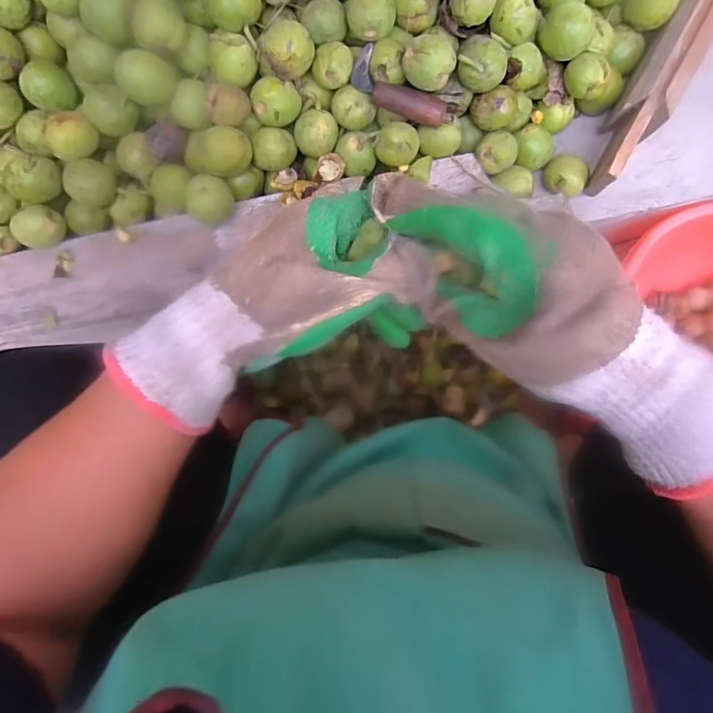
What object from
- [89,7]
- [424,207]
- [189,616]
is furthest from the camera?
[89,7]

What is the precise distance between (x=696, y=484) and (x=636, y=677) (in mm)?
86

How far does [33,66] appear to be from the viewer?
0.428 metres

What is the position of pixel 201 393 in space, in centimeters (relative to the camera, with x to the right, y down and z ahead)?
(-7.6, 1.6, 24.9)

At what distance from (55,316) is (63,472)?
32.3 cm

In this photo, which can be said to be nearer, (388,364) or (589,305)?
(589,305)

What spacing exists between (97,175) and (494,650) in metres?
0.479

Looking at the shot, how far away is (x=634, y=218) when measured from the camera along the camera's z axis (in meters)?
0.515

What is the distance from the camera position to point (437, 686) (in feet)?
0.556

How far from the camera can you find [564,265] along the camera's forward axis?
20.2 cm

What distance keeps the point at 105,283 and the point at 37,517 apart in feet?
1.030

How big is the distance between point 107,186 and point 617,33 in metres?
0.538

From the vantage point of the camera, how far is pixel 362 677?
173 mm

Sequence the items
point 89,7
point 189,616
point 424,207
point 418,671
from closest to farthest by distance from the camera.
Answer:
point 418,671, point 189,616, point 424,207, point 89,7

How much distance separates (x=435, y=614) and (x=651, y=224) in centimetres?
50.9

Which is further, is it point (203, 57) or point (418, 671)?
point (203, 57)

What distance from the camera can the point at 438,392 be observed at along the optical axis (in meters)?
0.678

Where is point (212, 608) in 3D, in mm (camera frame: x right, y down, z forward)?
(-54, 94, 204)

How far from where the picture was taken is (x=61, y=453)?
243 mm

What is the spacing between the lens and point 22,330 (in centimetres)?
50.8

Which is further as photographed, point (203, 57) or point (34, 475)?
point (203, 57)

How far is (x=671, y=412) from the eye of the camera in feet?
0.685

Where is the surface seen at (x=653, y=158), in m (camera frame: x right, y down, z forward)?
(0.331, -0.221, 0.499)
